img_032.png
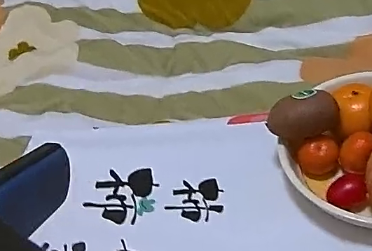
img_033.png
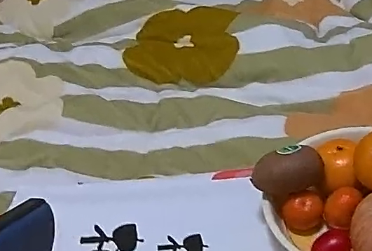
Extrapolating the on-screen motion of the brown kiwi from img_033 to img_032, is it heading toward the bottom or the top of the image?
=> the top
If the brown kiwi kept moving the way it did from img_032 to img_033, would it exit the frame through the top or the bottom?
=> the bottom
